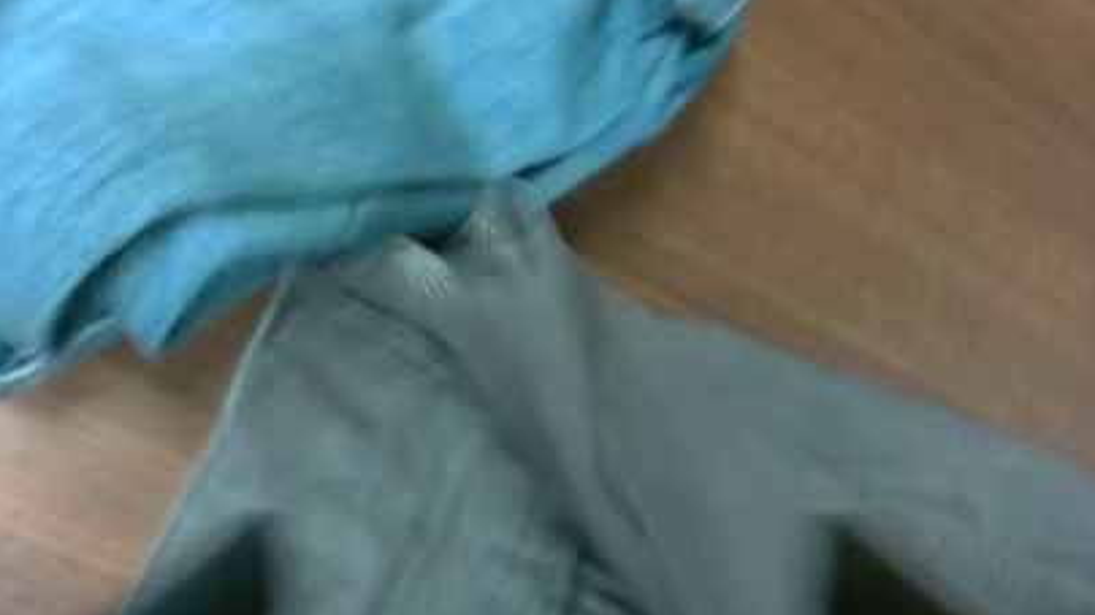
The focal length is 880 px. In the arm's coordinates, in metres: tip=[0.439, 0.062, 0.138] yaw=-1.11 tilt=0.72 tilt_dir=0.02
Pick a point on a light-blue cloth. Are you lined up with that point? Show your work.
Light-blue cloth: pixel (150, 14)
Spot straight below the gripper: (357, 468)
Offset right in the picture ~ -0.053 m
Offset up in the picture ~ 0.091 m
Picture right, in the arm's axes = (cos(yaw), sin(yaw)) = (cos(-1.11), sin(-1.11)) = (0.445, -0.896)
Picture up, in the arm's axes = (-sin(yaw), cos(yaw)) = (0.896, 0.445)
Move = offset right * picture right + offset up * picture up = -0.053 * (0.445, -0.896) + 0.091 * (0.896, 0.445) = (0.058, 0.088) m
Target = tip + move = (0.439, 0.062) + (0.058, 0.088) = (0.497, 0.150) m
Length of the move = sqrt(0.058**2 + 0.088**2) = 0.105 m
Lined up (within 0.02 m)? 0.105 >= 0.02, so no
